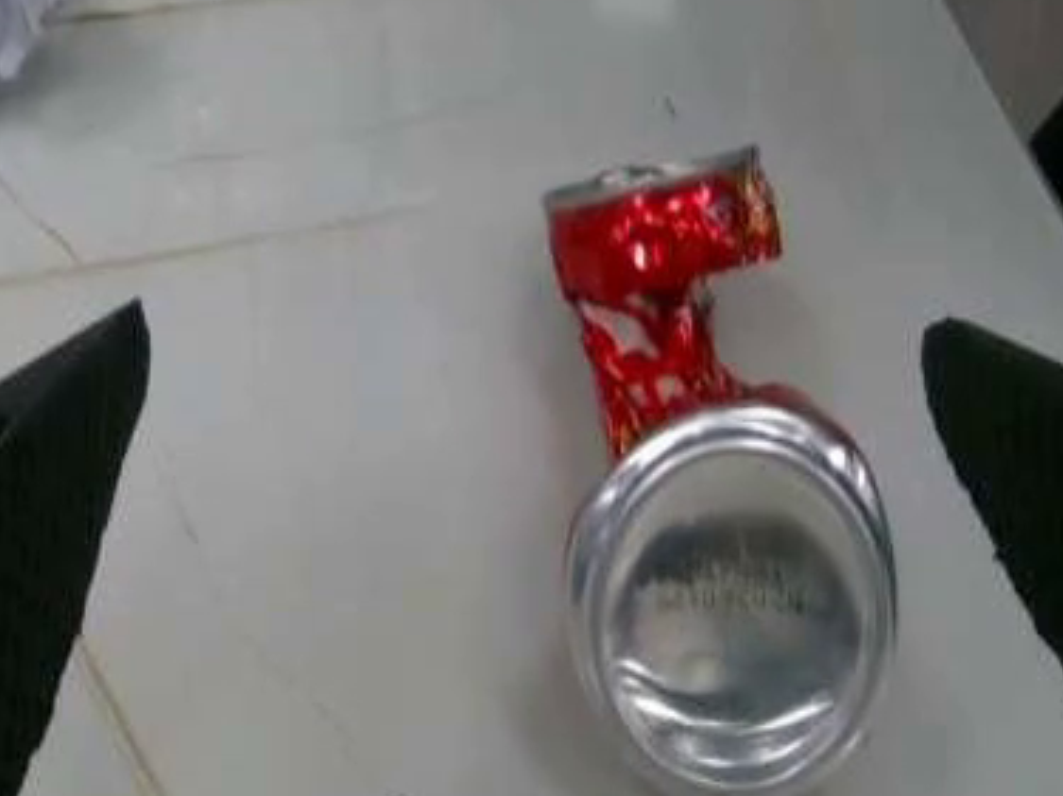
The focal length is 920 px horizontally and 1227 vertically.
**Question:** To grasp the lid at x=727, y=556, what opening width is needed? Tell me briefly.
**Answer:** Around 0.05m, I'd say.

